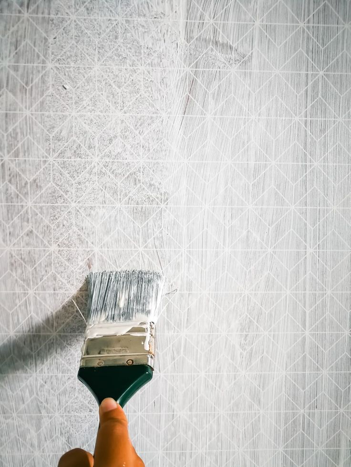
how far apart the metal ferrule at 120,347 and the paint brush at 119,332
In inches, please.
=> I get 0.5 in.
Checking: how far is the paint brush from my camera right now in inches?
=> Estimated at 16.4 in.
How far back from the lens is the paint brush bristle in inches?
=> It's 17.0 in away.
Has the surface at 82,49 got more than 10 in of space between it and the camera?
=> Yes
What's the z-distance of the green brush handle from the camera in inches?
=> 15.6 in from the camera.
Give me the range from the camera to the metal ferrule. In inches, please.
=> The camera is 16.1 in from the metal ferrule.
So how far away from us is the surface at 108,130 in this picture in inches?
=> About 18.2 in.
